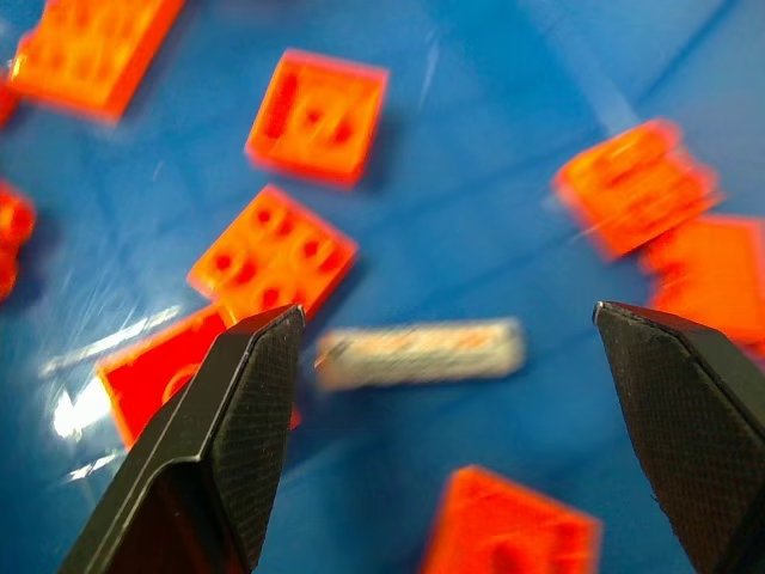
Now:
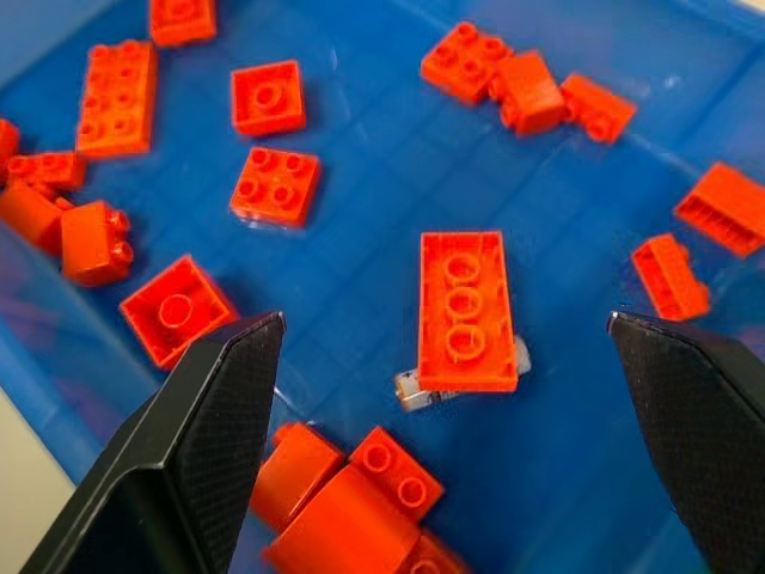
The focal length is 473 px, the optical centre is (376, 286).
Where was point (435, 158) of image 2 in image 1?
[531, 317]
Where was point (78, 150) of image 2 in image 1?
[11, 76]
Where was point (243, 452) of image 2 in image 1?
on the gripper
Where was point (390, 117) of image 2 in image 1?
[488, 221]
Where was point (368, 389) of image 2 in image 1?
out of view
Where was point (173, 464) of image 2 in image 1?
on the gripper
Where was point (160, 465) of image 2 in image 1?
on the gripper
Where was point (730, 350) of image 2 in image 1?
on the gripper
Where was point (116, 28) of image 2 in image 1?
out of view
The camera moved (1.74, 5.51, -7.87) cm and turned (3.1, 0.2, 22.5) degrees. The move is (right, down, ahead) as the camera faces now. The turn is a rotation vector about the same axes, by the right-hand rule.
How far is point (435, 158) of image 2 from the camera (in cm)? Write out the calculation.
In image 1: (531, 317)
Lens distortion: small
Without the rotation = (531, 317) rotated by (-3.1, -0.2, -22.5) degrees = (534, 281)
Disparity in y = 281 - 158 = 123 px
Pixels from centre = 281 - 286 = -5 px
Depth = (focal length * move down - pixels from centre * move ahead) / disparity = (473 * 5.51 - (-5) * (-7.87)) / 123 = (2606.23 - 39.35) / 123 = 2566.88 / 123 = 20.9 cm
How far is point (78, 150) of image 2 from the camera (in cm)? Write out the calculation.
In image 1: (11, 76)
Lens distortion: small
Without the rotation = (11, 76) rotated by (-3.1, -0.2, -22.5) degrees = (-34, 257)
Disparity in x = -34 - 78 = -112 px
Pixels from centre = -34 - 376 = -410 px
Depth = (focal length * move right - pixels from centre * move ahead) / disparity = (473 * 1.74 - (-410) * (-7.87)) / (-112) = (823.02 - 3226.7) / (-112) = -2403.68 / (-112) = 21.5 cm
